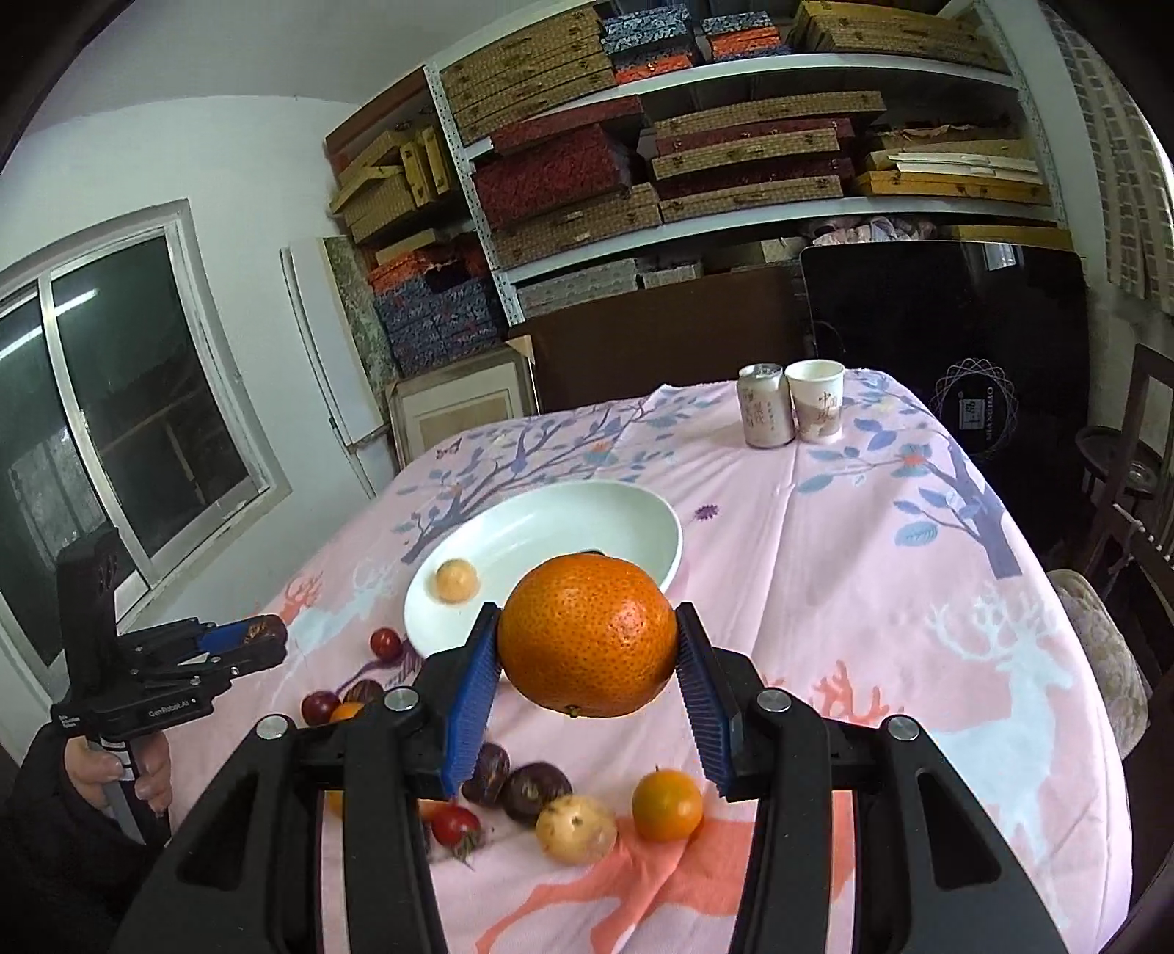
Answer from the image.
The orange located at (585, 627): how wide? About 4.2 centimetres
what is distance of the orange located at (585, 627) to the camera About 9.5 centimetres
